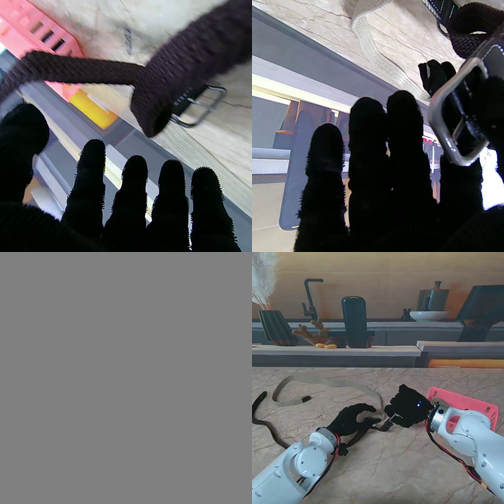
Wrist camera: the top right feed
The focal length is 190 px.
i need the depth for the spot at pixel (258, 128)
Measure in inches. I'd estimate 14.5 inches.
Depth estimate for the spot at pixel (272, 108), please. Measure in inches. It's about 15.1 inches away.
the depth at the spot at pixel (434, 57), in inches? It's roughly 14.4 inches from the lens.
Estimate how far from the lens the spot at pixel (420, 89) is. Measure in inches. About 23.8 inches from the camera.
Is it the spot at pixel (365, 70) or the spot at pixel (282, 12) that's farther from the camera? The spot at pixel (365, 70) is the farther one.
